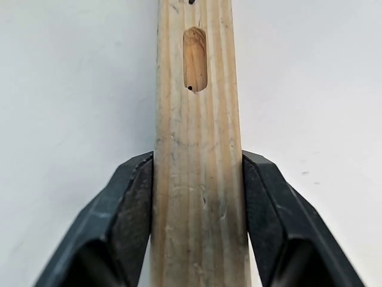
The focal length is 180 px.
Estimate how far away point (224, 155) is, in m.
0.081
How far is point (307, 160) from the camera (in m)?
0.110
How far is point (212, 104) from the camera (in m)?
0.087
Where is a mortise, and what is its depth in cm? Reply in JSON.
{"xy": [196, 58], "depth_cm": 9.5}
